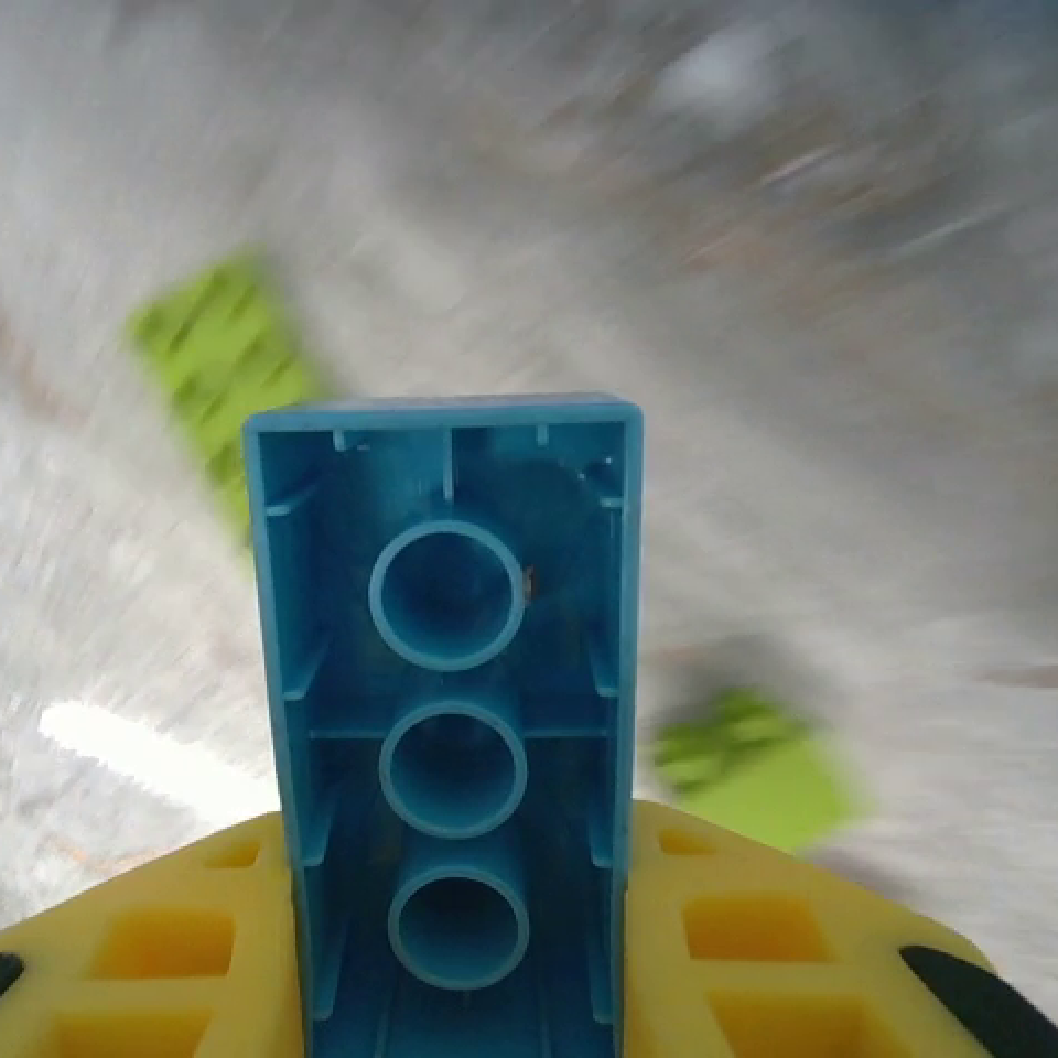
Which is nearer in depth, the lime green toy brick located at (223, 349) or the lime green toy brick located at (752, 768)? lime green toy brick located at (752, 768)
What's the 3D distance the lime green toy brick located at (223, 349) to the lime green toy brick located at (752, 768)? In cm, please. 13.6
